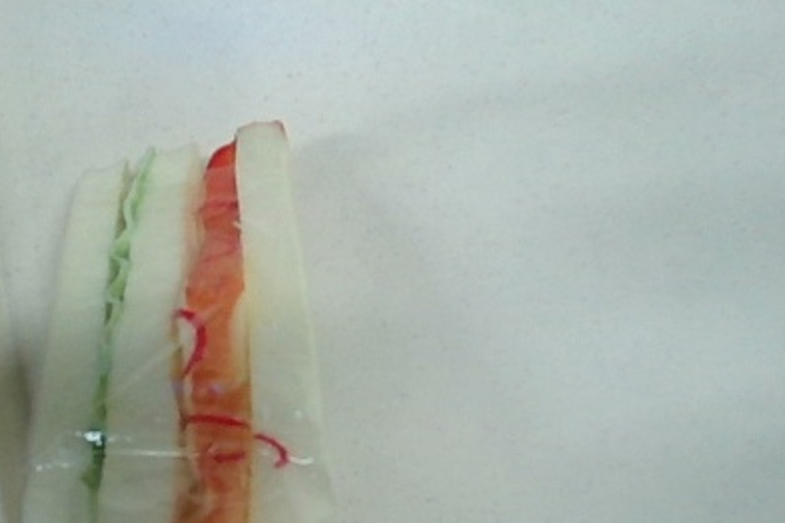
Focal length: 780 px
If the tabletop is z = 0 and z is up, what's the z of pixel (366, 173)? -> approx. 0.0 centimeters
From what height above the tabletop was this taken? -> approx. 20.8 centimeters
